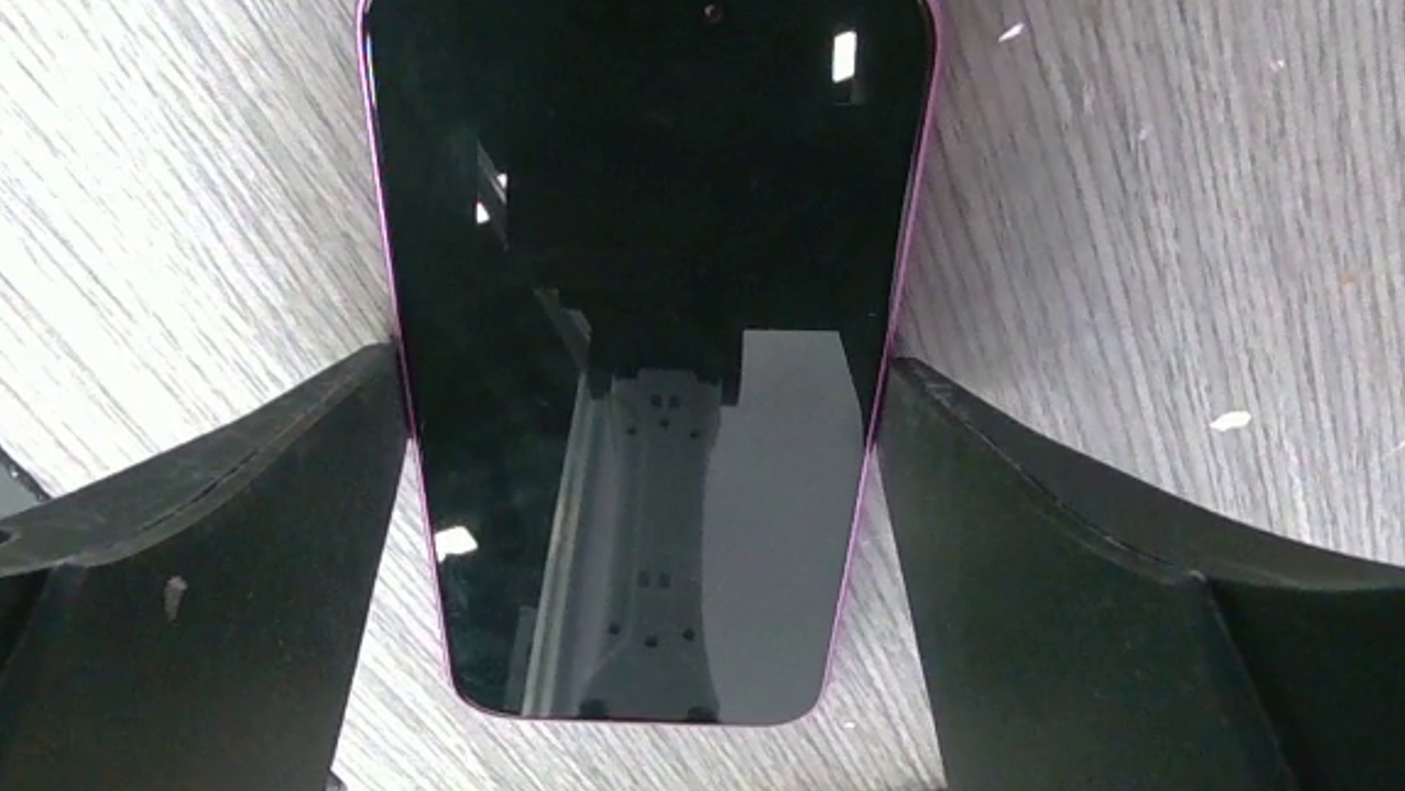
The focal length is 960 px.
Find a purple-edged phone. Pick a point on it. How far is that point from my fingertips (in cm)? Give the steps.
Where the fingertips would meet: pixel (637, 372), depth ≈ 14.9 cm
Purple-edged phone: pixel (637, 282), depth ≈ 13.2 cm
Forward = object depth - fingertip depth = 13.2 - 14.9 = -1.7 cm
Right of the fingertips ≈ 0.0 cm
Down from the fingertips ≈ -1.4 cm
Straight-line distance = √(forward² + right² + down²) = √((-1.7)² + 0.0² + (-1.4)²) = 2.2 cm
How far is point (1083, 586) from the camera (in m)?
0.08
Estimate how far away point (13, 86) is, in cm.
12.7
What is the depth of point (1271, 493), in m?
0.16
